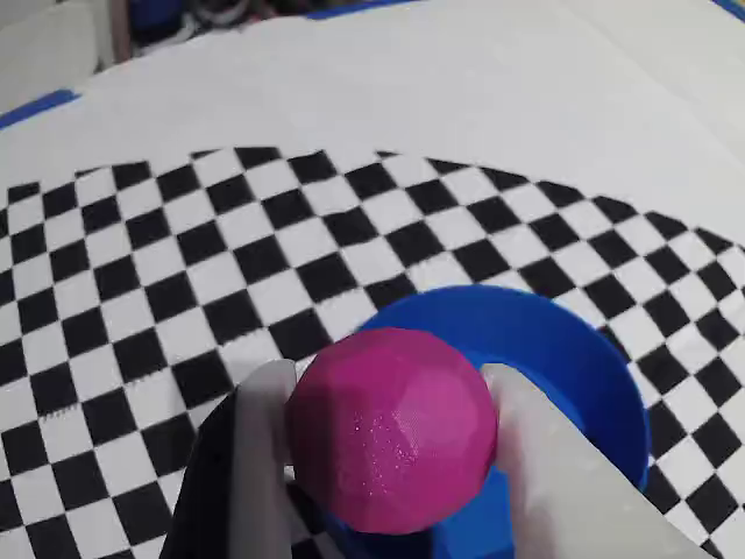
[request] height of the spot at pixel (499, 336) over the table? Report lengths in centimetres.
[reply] It's 1.5 cm up.
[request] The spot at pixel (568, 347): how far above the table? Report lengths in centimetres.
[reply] Its height is 2.7 cm.
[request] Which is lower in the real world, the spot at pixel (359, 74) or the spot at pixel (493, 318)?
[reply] The spot at pixel (359, 74) is lower.
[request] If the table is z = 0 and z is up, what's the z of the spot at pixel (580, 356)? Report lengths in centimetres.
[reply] It's 2.8 cm up.
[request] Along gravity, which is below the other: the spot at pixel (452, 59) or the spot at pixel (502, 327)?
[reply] The spot at pixel (452, 59) is lower.
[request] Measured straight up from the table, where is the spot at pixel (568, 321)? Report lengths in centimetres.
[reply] It's 3.9 cm up.
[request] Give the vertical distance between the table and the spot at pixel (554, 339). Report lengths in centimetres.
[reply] Its height is 2.6 cm.
